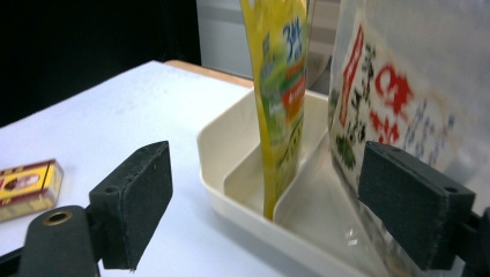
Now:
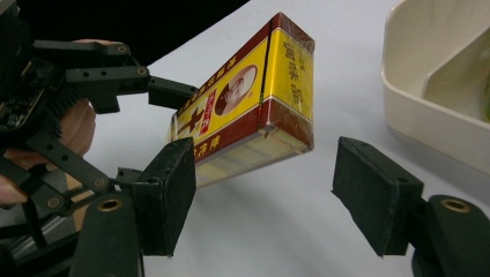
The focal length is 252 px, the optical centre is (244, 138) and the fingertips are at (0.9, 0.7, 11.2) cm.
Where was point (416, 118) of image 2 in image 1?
[223, 207]
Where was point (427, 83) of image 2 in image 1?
[224, 184]
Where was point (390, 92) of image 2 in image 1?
[205, 188]
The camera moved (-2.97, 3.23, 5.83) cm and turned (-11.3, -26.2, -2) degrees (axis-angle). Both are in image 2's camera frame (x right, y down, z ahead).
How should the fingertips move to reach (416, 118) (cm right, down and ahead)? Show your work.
Match in image 1: (223, 207)
Lens distortion: small
With the camera's turn undone = (223, 207) rotated by (11.3, 26.2, 2) degrees = (340, 159)
Disparity in x = 340 − 416 = -76 px
Pixels from centre = 340 − 244 = 96 px
Depth = (focal length × move right − pixels from centre × move ahead) ÷ disparity = (252 × (-2.97) − 96 × 5.83) ÷ (-76) = (-748.44 − 559.68) ÷ (-76) = -1308.12 ÷ (-76) = 17.2 cm
Right of the camera ≈ 11.9 cm
Down from the camera ≈ -1.4 cm
From the fingertips = (right, down, depth) − fingertips = (11.9, -1.4, 17.2) − (0.9, 0.7, 11.2) = (11.0, -2.1, 6.0) cm
Between the fingers? no
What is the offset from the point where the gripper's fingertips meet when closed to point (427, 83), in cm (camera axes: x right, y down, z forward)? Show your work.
Match in image 1: (224, 184)
Lens distortion: small
With the camera's turn undone = (224, 184) rotated by (11.3, 26.2, 2) degrees = (343, 136)
Disparity in x = 343 − 427 = -84 px
Pixels from centre = 343 − 244 = 99 px
Depth = (focal length × move right − pixels from centre × move ahead) ÷ disparity = (252 × (-2.97) − 99 × 5.83) ÷ (-84) = (-748.44 − 577.17) ÷ (-84) = -1325.61 ÷ (-84) = 15.8 cm
Right of the camera = (x − centre x) × depth ÷ focal length = (427 − 244) × 15.8 ÷ 252 = 11.5 cm
Down from the camera = (y − centre y) × depth ÷ focal length = (83 − 138) × 15.8 ÷ 252 = -3.4 cm
From the fingertips = (right, down, depth) − fingertips = (11.5, -3.4, 15.8) − (0.9, 0.7, 11.2) = (10.6, -4.1, 4.6) cm
Between the fingers? no
